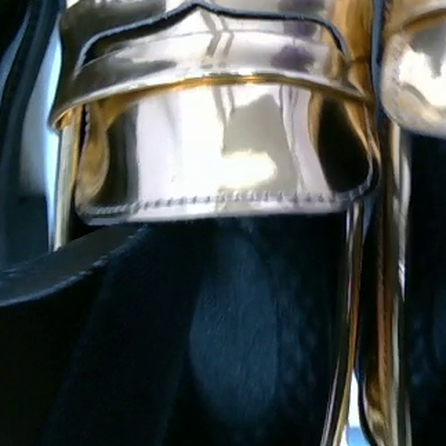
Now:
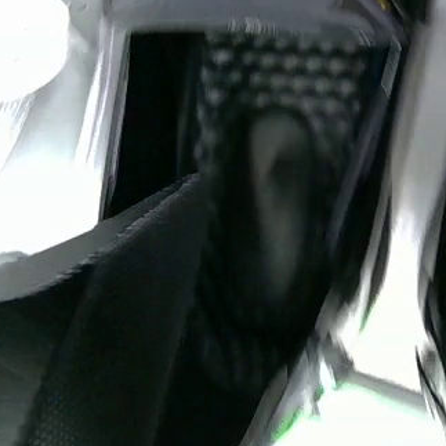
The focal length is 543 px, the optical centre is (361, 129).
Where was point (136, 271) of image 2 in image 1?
on the gripper
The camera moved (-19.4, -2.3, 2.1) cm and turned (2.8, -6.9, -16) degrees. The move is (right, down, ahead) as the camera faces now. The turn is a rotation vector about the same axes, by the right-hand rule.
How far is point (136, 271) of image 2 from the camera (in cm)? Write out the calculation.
Same point in image 1: it moves with the camera, so can't triangulate
Estimated depth ≈ 10.3 cm
